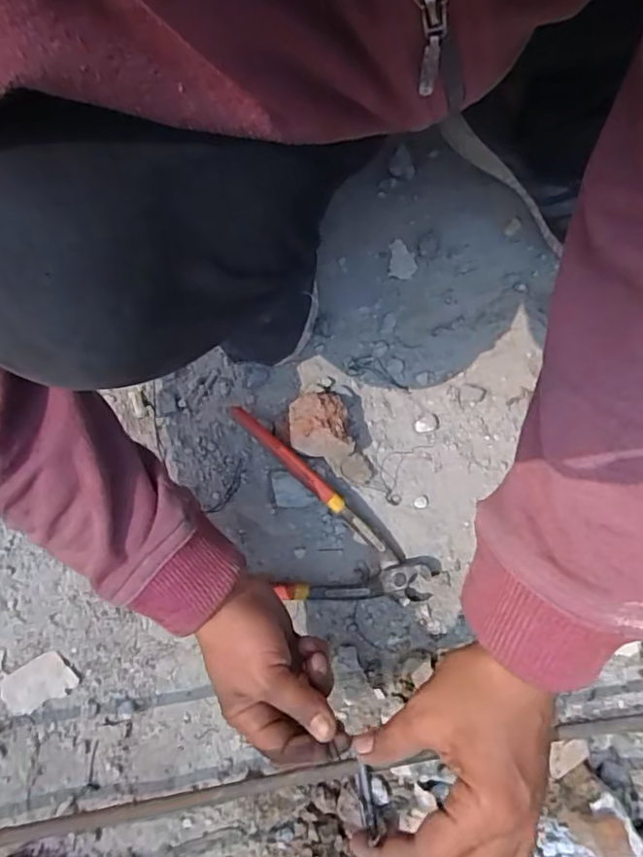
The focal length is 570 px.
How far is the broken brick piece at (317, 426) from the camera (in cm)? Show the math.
Opposite edges: (327, 391), (327, 461)
True size: about 6.0 cm
Apparent size = 461 - 391 = 70 px
Depth = focal length * true size / apparent size = 570 * 6.0 / 70 = 48.9 cm
